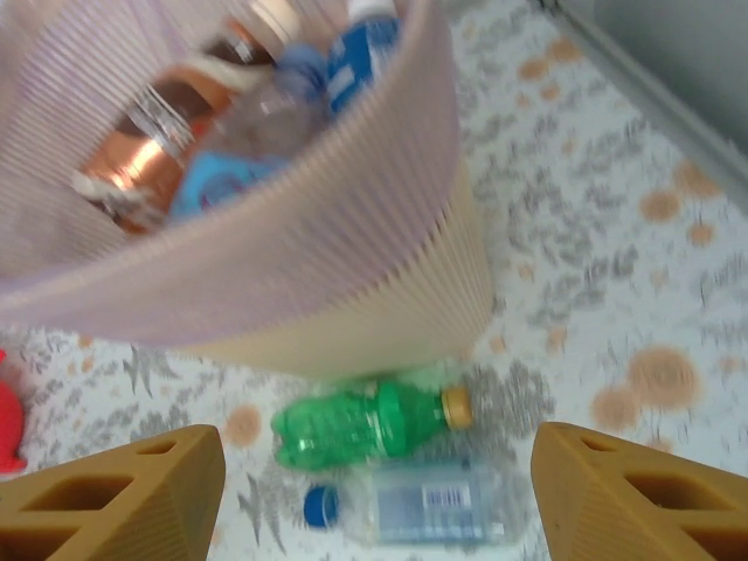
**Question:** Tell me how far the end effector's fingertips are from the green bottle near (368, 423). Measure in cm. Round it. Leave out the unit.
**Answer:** 26

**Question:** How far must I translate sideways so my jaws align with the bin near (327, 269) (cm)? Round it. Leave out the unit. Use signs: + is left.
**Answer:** +2

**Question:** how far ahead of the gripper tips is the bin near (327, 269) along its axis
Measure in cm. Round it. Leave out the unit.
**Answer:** 10

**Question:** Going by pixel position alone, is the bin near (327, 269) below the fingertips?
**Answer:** no

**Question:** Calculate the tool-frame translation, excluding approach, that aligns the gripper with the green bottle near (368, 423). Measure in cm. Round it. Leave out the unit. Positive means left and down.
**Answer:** [+1, +18]

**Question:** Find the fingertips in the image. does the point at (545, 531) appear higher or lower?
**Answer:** lower

